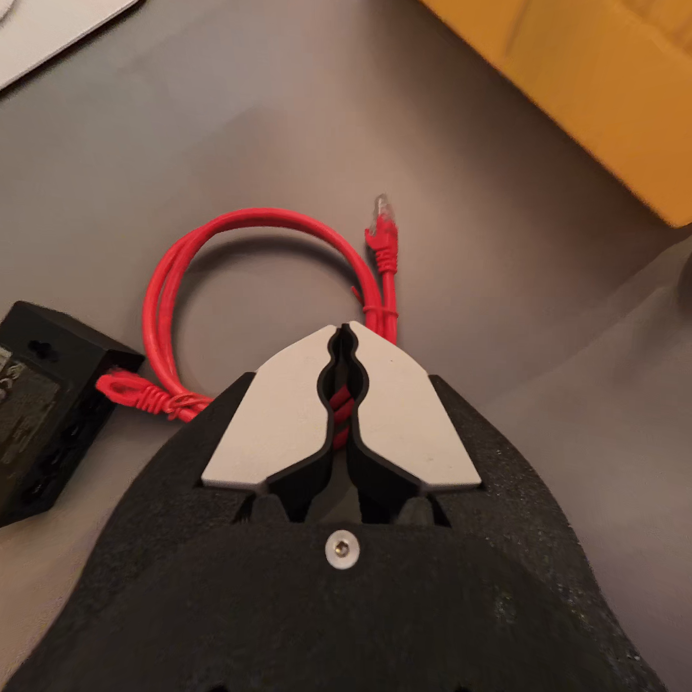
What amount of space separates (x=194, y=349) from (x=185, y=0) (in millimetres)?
239

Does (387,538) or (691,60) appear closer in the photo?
(387,538)

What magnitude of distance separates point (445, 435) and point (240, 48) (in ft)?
0.848

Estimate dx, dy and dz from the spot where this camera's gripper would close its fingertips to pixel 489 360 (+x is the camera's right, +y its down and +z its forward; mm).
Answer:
(73, 16, 2)

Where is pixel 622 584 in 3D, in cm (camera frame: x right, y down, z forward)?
(12.0, 10.4, 12.6)

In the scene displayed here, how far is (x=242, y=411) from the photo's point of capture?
81 millimetres

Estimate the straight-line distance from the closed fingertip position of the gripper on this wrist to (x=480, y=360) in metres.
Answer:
0.071

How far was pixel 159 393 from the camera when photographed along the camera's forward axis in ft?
0.432

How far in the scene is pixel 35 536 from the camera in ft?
0.450

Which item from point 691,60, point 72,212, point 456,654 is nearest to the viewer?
point 456,654

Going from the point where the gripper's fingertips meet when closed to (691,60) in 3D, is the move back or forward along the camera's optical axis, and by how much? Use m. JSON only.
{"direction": "back", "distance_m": 0.033}

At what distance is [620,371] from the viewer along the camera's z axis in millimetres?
143

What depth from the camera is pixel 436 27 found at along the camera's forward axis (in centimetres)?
18.3

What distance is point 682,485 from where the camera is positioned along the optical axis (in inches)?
5.22

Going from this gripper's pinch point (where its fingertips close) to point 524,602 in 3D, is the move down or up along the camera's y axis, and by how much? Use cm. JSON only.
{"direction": "down", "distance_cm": 4.7}

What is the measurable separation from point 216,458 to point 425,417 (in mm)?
54

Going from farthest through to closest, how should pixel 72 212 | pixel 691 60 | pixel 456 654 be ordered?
pixel 72 212 > pixel 691 60 > pixel 456 654

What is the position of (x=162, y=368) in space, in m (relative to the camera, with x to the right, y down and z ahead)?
(-0.086, 0.011, 0.137)

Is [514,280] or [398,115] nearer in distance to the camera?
[514,280]

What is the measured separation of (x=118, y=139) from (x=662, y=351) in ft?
1.063

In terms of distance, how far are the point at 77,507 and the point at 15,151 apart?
0.214m

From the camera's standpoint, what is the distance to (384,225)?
152mm

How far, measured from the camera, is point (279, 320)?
0.154 m

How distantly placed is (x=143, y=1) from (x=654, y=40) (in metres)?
0.293

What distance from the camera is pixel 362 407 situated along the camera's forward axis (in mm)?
83

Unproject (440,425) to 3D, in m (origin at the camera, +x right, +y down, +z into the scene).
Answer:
(0.025, 0.021, 0.078)
